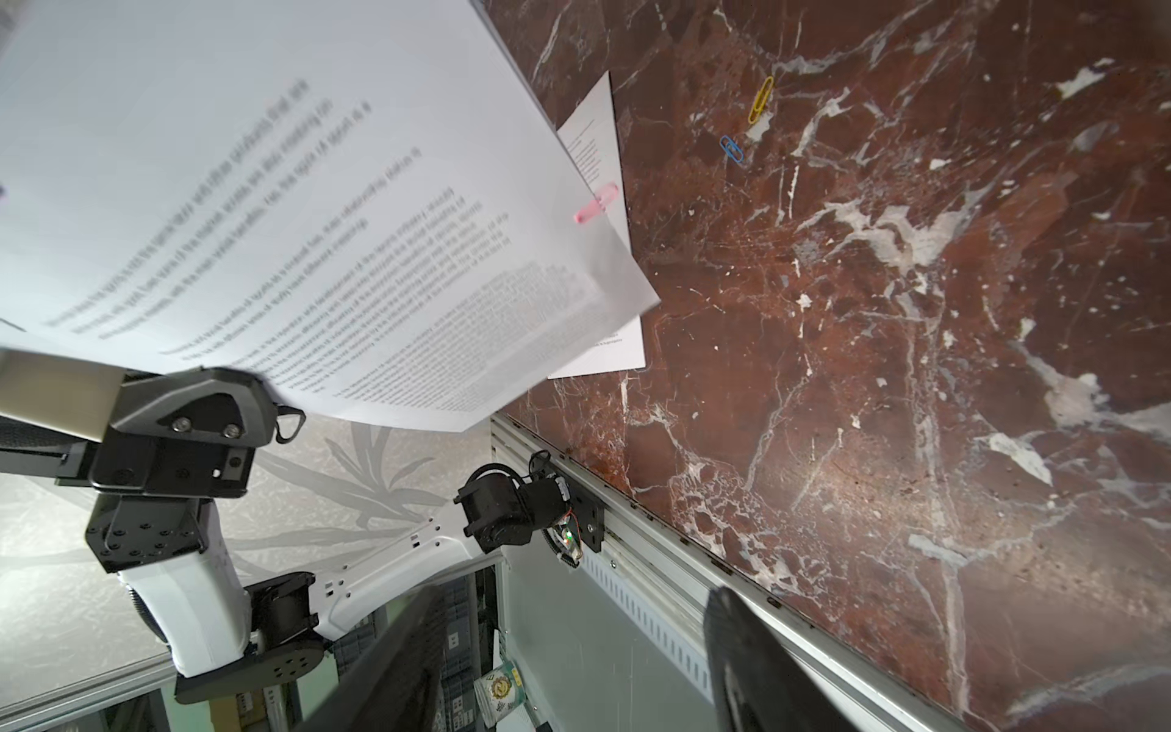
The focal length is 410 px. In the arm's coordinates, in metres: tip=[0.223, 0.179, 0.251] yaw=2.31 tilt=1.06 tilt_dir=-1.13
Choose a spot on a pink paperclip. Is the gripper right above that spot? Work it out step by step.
Pink paperclip: at (583, 217)
Spot straight below the gripper: (977, 422)
Gap right in the image ≈ -0.077 m
Gap up in the image ≈ 0.091 m
Image right, in the arm's axes = (cos(yaw), sin(yaw)) = (cos(2.31), sin(2.31)) = (-0.674, 0.739)
Image up, in the arm's axes = (-sin(yaw), cos(yaw)) = (-0.739, -0.674)
Move = gap right * image right + gap up * image up = -0.077 * (-0.674, 0.739) + 0.091 * (-0.739, -0.674) = (-0.015, -0.118) m
Target = tip + move = (0.223, 0.179) + (-0.015, -0.118) = (0.208, 0.061) m
Distance to move = sqrt((-0.015)^2 + (-0.118)^2) = 0.119 m
Lined up (within 0.02 m)? 0.119 >= 0.02, so no
